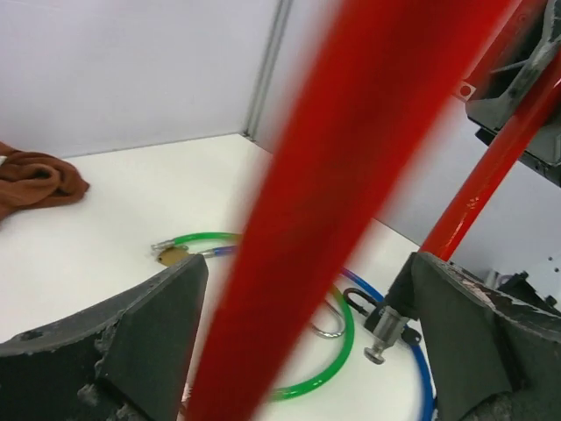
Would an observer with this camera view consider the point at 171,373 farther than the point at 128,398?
Yes

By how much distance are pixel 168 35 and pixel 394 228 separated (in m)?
0.645

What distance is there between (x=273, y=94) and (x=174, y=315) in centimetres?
97.5

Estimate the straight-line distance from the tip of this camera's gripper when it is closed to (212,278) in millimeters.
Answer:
415

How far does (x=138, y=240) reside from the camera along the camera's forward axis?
57.2cm

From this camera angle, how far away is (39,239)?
0.522 m

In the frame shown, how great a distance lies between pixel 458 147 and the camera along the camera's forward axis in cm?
77.0

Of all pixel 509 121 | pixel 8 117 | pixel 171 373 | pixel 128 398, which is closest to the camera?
pixel 128 398

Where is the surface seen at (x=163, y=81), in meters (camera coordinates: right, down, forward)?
(-0.240, -0.268, 0.806)

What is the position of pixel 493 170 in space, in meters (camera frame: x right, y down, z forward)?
(0.090, -0.017, 0.152)

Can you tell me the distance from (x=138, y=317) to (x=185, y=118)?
2.843ft

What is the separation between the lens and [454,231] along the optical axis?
15.4 cm

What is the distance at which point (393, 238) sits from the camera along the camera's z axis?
2.599 ft

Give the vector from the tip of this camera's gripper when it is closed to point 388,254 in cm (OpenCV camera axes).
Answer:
(20.3, 6.8, 58.4)

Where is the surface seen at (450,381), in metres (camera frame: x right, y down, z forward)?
(0.048, 0.048, 0.101)

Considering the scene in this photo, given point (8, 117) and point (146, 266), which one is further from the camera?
point (8, 117)

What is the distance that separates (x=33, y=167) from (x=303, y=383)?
0.484 m

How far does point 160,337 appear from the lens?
105 millimetres

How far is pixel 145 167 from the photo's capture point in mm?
754

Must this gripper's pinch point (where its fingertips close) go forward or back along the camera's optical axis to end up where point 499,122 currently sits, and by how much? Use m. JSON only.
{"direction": "forward", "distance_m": 0.028}

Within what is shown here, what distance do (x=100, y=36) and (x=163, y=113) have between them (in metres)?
0.209

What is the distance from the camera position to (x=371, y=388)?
462 mm

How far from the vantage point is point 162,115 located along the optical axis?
0.849m

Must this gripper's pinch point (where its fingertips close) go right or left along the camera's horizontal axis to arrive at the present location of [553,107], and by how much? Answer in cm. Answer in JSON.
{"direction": "right", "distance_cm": 10.5}

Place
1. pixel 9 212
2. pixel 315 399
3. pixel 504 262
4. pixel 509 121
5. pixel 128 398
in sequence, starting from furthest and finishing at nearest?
pixel 504 262, pixel 9 212, pixel 315 399, pixel 509 121, pixel 128 398

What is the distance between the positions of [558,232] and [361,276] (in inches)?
16.46
